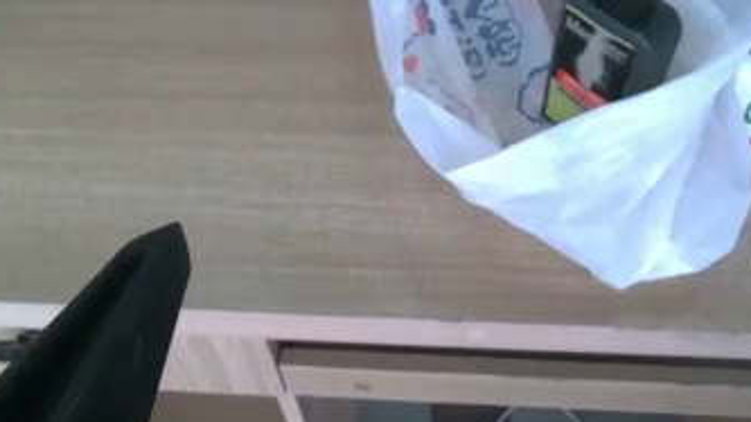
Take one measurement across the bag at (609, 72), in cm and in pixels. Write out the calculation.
Actual span ~ 16.8 cm
Edge pixels: (384, 72), (736, 72)
Span in pixels = 736 - 384 = 352 px
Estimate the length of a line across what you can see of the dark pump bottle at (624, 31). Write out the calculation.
Actual span ~ 6.1 cm
Edge pixels: (562, 19), (677, 42)
Span in pixels = sqrt((677 - 562)**2 + (42 - 19)**2) = 117 px
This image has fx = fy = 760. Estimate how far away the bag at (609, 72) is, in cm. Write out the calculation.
Depth = focal length * actual span / span in pixels = 760 * 16.8 / 352 = 36.3 cm
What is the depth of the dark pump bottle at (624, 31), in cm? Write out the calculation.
Depth = focal length * actual span / span in pixels = 760 * 6.1 / 117 = 39.6 cm
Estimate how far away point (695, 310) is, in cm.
39.7
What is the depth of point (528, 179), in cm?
33.8
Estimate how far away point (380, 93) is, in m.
0.488
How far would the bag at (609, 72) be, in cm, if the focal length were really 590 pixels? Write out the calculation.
Depth = focal length * actual span / span in pixels = 590 * 16.8 / 352 = 28.2 cm
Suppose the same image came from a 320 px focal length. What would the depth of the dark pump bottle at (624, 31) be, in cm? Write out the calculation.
Depth = focal length * actual span / span in pixels = 320 * 6.1 / 117 = 16.7 cm
